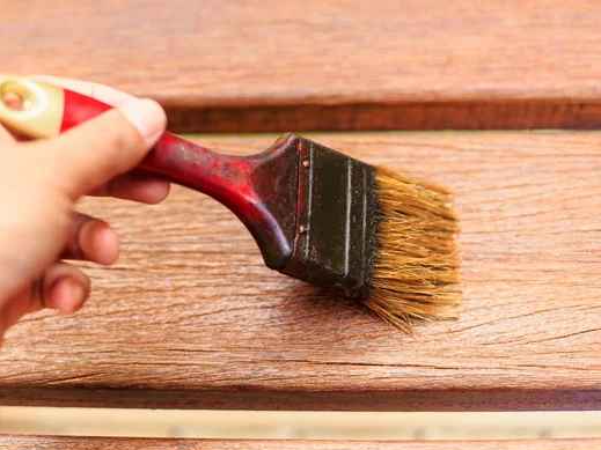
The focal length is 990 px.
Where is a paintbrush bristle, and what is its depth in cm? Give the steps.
Pixel: (415, 252)
Edge pixels: (411, 178), (411, 332)
Apparent size = 332 - 178 = 154 px
Real size: about 5.9 cm
Distance from the camera = focal length * real size / apparent size = 990 * 5.9 / 154 = 37.9 cm
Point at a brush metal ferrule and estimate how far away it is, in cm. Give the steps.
Pixel: (335, 221)
Edge pixels: (329, 148), (341, 292)
Apparent size = sqrt((341 - 329)^2 + (292 - 148)^2) = 144 px
Real size: about 5.2 cm
Distance from the camera = focal length * real size / apparent size = 990 * 5.2 / 144 = 35.8 cm
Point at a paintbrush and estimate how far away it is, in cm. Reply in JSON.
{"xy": [285, 201], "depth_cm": 35.1}
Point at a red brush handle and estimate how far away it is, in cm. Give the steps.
Pixel: (215, 176)
Edge pixels: (65, 97), (292, 218)
Apparent size = sqrt((292 - 65)^2 + (218 - 97)^2) = 257 px
Real size: about 8.9 cm
Distance from the camera = focal length * real size / apparent size = 990 * 8.9 / 257 = 34.3 cm
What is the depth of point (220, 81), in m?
0.45
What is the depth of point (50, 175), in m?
0.30
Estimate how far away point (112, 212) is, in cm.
41.6
